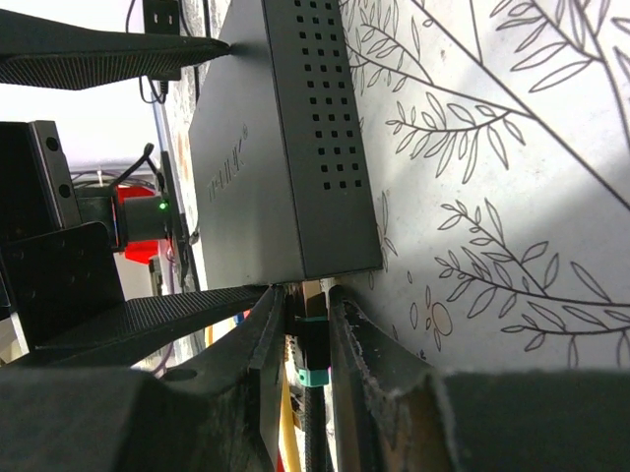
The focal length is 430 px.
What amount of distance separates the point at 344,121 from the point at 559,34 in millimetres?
64

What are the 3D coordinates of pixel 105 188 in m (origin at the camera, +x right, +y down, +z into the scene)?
(-0.269, -0.061, 0.542)

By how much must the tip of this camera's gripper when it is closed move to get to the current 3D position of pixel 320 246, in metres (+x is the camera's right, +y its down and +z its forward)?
(0.004, -0.017, -0.031)

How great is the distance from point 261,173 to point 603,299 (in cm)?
9.9

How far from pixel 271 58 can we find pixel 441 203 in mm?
64

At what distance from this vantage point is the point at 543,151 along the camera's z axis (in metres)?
0.07

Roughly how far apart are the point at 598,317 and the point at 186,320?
0.418ft

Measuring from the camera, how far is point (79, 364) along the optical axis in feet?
0.46

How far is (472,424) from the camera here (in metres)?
0.03

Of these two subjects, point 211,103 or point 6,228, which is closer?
point 6,228

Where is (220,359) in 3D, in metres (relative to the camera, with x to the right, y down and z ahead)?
(-0.018, 0.023, 0.080)

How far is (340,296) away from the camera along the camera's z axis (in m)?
0.13

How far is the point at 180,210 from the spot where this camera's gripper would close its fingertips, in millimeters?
459

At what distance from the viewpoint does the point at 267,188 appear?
0.13 m

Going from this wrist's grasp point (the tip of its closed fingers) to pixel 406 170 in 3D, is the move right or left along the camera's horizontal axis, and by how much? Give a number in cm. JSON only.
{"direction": "right", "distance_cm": 2.5}

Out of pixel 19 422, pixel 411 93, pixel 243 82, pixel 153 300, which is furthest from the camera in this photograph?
pixel 153 300

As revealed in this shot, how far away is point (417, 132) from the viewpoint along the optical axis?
0.10 meters

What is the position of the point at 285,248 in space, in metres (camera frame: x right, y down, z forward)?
(-0.009, 0.004, 0.125)

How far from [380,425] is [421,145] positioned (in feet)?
0.24

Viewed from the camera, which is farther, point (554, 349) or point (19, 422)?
point (554, 349)

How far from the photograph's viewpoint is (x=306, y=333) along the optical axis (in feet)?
0.44

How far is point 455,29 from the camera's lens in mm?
89

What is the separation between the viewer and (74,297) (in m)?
0.17

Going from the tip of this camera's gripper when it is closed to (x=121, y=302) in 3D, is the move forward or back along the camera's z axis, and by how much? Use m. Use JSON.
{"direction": "forward", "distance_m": 0.045}

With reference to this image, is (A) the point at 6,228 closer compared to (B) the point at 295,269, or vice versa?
(B) the point at 295,269

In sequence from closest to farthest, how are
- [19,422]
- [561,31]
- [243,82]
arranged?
[19,422]
[561,31]
[243,82]
